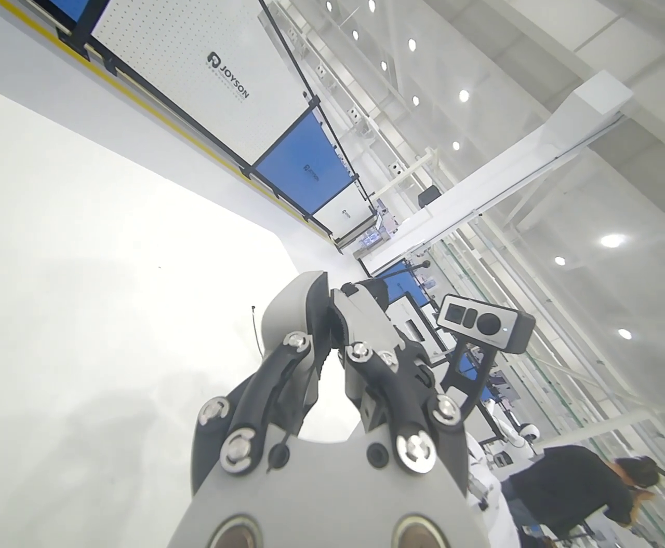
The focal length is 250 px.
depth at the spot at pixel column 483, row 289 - 16.0 feet
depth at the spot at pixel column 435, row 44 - 11.9 feet
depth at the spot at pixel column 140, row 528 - 0.6 feet
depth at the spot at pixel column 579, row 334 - 12.3 feet
